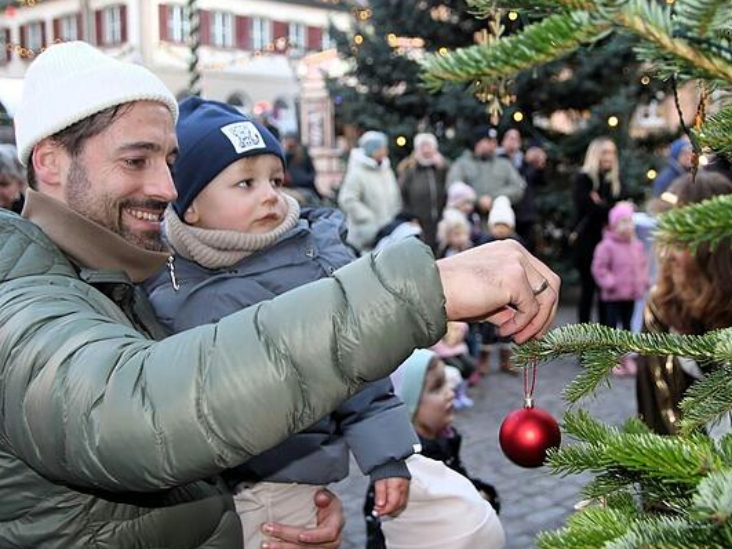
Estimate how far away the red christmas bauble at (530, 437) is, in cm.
201.4
